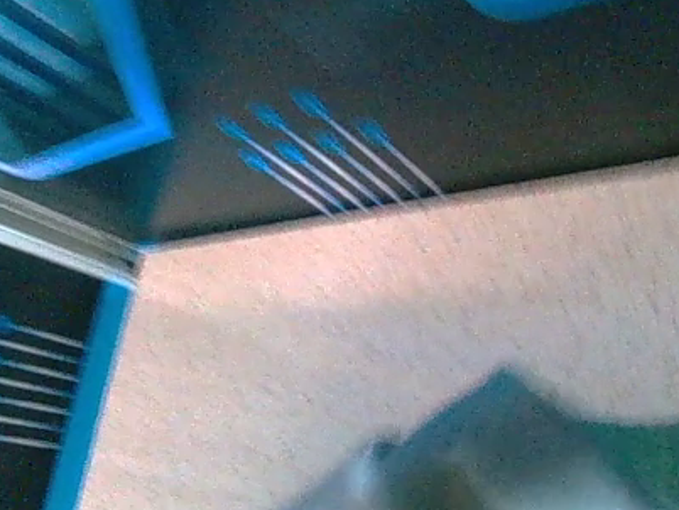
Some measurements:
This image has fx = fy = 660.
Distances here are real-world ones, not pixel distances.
Estimate the distance that separates point 245,363 and point 674,183.
Answer: 35.0cm
Point 61,154 vs point 674,183: is the first one nearer the camera?
Answer: No
Would you say point 245,363 or point 21,54 is farther from the camera?
Answer: Point 245,363
